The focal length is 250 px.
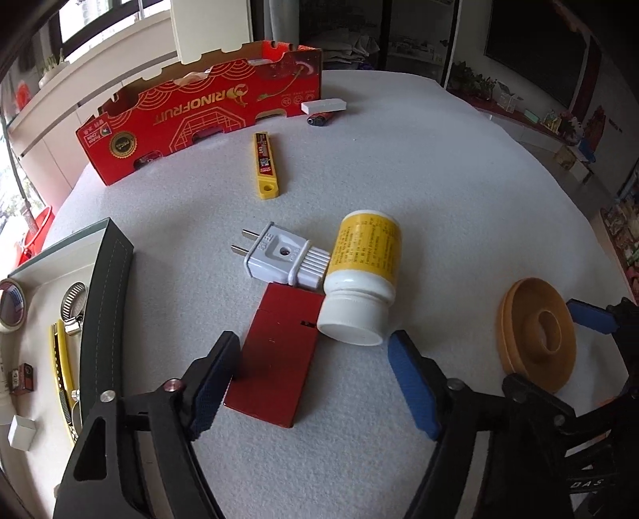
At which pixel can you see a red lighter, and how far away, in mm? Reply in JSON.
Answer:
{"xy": [319, 119], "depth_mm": 230}

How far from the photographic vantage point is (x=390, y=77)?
1.231 ft

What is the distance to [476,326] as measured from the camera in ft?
0.398

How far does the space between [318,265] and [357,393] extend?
67 mm

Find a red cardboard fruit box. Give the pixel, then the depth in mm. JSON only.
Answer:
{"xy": [208, 111], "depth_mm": 205}

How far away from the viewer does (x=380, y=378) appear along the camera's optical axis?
0.360 ft

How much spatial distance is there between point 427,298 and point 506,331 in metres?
0.055

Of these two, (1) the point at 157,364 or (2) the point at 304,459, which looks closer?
(2) the point at 304,459

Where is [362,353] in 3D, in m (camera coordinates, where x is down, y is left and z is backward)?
(0.040, -0.024, -0.117)

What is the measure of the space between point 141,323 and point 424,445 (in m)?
0.173

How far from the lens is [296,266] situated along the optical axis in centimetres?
12.3

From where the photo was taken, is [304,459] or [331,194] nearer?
[304,459]

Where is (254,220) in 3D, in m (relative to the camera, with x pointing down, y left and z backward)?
(-0.036, 0.041, -0.163)

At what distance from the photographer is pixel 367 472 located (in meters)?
0.085

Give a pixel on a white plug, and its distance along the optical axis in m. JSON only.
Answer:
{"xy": [281, 259], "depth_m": 0.125}

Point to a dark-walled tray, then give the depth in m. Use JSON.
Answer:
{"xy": [105, 294], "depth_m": 0.107}

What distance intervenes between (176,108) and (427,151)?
26.8 cm

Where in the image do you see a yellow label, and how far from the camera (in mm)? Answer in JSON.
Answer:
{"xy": [366, 246], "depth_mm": 107}

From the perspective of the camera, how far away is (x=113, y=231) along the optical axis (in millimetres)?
123

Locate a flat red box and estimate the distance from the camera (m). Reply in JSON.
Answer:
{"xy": [279, 355], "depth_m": 0.107}

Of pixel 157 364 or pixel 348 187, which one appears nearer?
pixel 157 364

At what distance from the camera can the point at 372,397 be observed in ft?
0.344

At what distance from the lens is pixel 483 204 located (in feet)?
0.582
